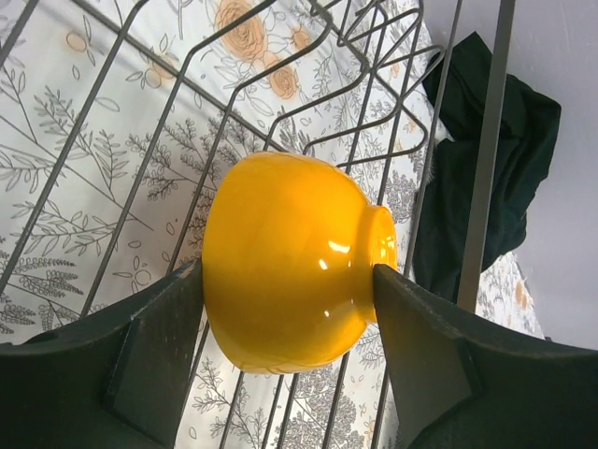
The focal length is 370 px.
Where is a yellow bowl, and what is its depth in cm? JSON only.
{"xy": [295, 238], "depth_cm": 13.6}
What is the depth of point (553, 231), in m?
0.59
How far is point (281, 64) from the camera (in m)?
0.25
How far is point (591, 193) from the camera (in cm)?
50.4
